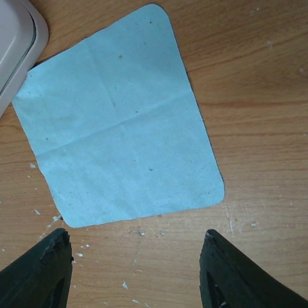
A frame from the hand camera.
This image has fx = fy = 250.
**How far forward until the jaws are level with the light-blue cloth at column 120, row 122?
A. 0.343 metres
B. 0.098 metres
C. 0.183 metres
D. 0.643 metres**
B

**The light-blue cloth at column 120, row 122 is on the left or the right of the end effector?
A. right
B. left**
B

